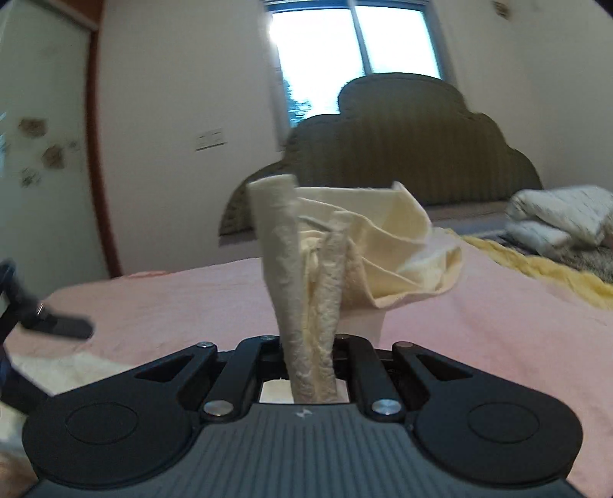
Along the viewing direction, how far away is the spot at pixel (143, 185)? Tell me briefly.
Around 147 centimetres.
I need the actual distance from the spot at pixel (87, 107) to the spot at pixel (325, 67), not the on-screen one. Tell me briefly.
154 centimetres
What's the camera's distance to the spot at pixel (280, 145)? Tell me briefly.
About 145 centimetres.
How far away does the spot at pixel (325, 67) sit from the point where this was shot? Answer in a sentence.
It's 141 centimetres away.
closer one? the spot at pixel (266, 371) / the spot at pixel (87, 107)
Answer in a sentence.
That's the spot at pixel (266, 371).
